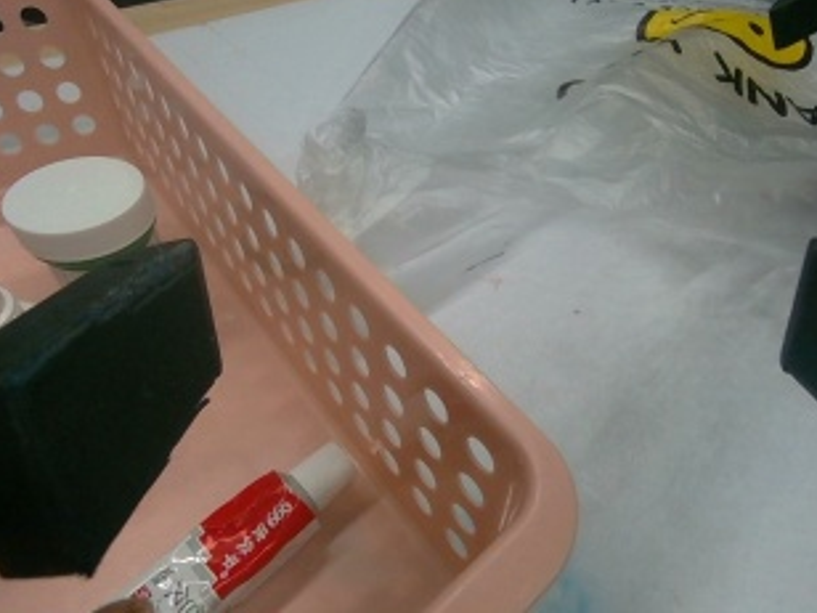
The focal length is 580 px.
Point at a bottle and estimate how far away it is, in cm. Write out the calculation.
Pixel: (232, 553)
Endpoints: (223, 507), (277, 569)
Apparent size = √((277 - 223)² + (569 - 507)²) = 82 px
Actual size ≈ 2.2 cm
Distance = focal length × actual size / apparent size = 580 × 2.2 / 82 = 15.6 cm
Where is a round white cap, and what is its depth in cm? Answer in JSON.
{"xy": [80, 208], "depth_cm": 17.8}
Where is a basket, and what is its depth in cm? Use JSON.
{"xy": [43, 86], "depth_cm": 24.4}
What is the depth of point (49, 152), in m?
0.259
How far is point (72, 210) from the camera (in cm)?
17.7
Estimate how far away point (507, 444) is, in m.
0.110
